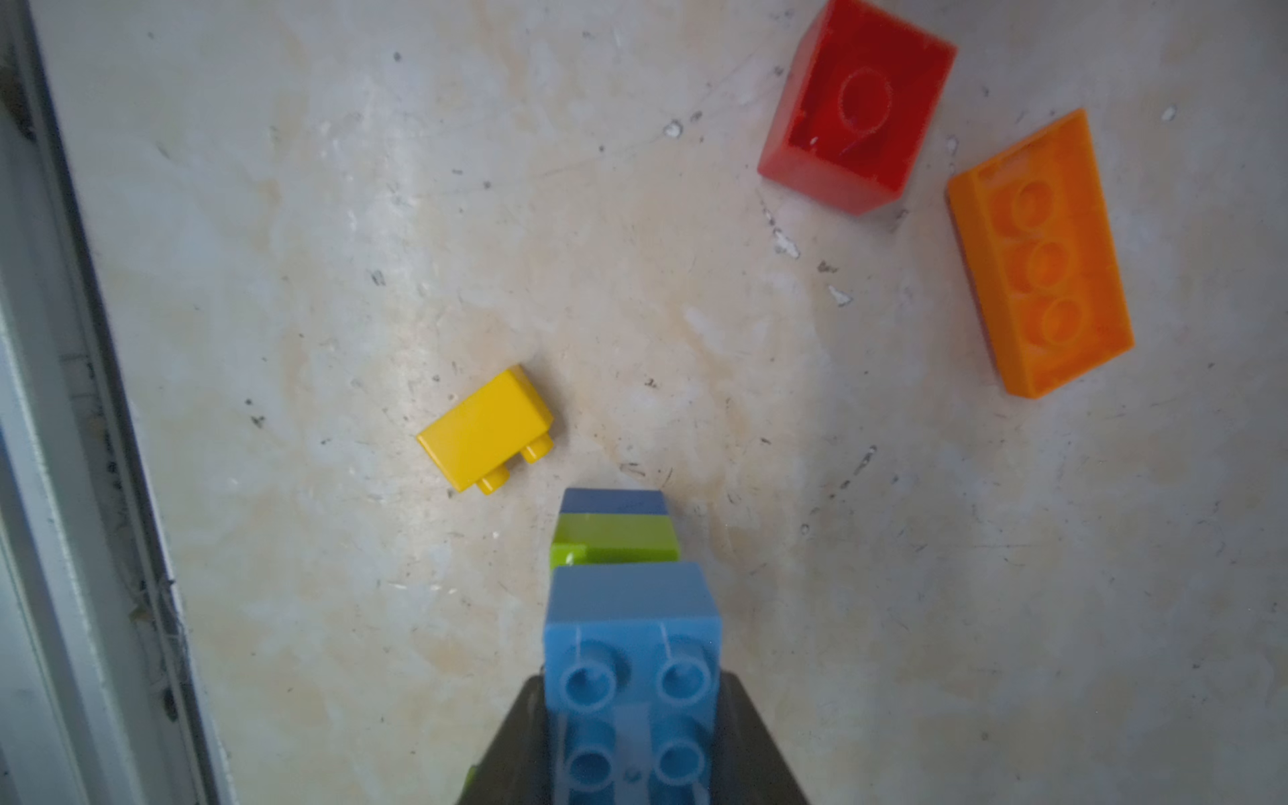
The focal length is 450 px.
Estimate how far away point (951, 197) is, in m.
0.13
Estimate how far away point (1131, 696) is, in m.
0.17
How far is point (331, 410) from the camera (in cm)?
13.5
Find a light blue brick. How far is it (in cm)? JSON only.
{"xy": [632, 618], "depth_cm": 8.1}
